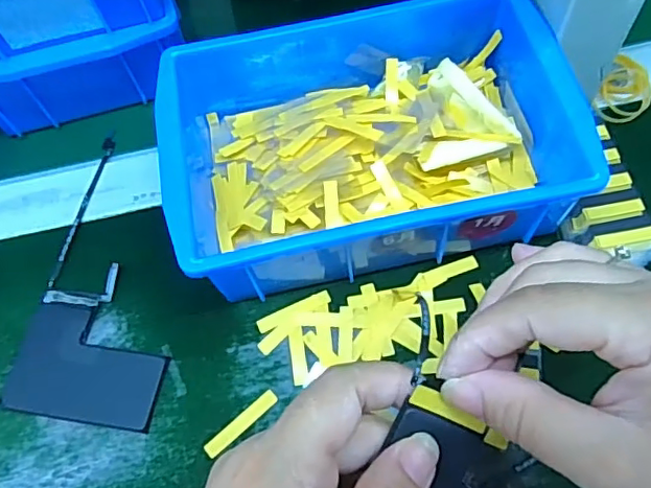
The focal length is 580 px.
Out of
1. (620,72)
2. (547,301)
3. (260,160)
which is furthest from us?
(620,72)

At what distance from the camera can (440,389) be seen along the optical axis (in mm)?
194

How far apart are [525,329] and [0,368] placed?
26.3 cm

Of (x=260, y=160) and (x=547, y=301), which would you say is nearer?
(x=547, y=301)

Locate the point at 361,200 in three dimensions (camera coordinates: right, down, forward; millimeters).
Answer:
(19, -23, 308)

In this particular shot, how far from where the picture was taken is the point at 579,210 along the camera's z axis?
0.307m

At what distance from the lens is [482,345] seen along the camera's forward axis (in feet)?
0.597

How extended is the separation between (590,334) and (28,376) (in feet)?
0.867

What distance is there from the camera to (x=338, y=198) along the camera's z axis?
0.997 ft

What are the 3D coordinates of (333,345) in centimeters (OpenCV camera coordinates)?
(0.4, 5.1, 29.4)

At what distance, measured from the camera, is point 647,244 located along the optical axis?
0.966 ft

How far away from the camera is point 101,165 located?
35.7 cm

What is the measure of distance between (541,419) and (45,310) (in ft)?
0.837

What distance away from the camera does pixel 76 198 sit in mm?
347

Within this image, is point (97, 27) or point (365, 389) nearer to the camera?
point (365, 389)

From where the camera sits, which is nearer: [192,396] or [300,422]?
[300,422]

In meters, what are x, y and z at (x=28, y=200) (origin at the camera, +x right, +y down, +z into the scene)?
(-0.176, -0.026, 0.350)

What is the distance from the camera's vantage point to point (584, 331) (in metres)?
0.162

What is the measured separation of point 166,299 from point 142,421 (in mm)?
63

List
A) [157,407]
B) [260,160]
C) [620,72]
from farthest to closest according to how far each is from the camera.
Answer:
1. [620,72]
2. [260,160]
3. [157,407]

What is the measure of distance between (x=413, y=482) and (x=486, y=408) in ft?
0.108

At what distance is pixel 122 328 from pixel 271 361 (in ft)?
0.265

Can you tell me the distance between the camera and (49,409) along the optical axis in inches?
11.51
